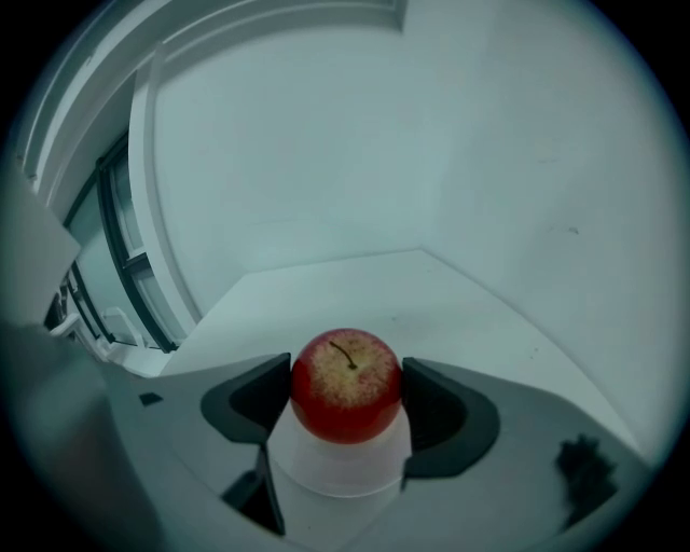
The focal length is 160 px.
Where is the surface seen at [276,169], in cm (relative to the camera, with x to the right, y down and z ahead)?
(-20.1, -30.9, 40.3)

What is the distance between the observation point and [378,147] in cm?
40.5

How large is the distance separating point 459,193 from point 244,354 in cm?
58.7

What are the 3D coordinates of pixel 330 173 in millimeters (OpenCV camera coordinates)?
(-44, -299, 426)

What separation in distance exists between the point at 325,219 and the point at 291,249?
0.146m

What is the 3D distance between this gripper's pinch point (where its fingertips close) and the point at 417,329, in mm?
202

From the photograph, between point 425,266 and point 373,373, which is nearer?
point 373,373

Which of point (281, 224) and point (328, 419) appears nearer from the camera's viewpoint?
point (328, 419)

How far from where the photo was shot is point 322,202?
0.460 m

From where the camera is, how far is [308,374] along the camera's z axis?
0.233 ft

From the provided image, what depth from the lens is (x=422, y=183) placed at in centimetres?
46.0

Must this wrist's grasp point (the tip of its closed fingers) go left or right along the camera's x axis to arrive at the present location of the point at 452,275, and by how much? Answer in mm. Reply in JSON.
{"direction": "right", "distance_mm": 297}

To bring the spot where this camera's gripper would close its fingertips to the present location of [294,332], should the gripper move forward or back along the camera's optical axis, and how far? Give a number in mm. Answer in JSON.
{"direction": "forward", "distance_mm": 168}

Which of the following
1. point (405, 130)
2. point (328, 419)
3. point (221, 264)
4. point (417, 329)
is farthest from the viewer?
point (221, 264)

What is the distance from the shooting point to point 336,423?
6.2cm

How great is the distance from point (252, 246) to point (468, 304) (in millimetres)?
617

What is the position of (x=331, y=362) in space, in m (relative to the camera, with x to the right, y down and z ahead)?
(-0.007, 0.042, 0.072)

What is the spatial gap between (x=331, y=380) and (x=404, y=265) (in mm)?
441

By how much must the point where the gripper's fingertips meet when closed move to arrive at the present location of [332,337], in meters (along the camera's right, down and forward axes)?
(0.000, -0.020, -0.023)

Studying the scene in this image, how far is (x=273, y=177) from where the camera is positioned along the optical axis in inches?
16.17

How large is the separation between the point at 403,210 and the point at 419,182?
0.357 ft

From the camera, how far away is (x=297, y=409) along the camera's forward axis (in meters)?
0.071

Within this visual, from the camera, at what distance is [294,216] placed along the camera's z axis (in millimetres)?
468

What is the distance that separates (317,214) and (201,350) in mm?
450

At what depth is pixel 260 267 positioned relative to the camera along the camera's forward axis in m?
0.523

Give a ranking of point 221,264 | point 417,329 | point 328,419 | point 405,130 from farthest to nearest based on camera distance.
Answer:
point 221,264
point 405,130
point 417,329
point 328,419

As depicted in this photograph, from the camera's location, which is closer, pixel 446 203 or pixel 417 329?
pixel 417 329
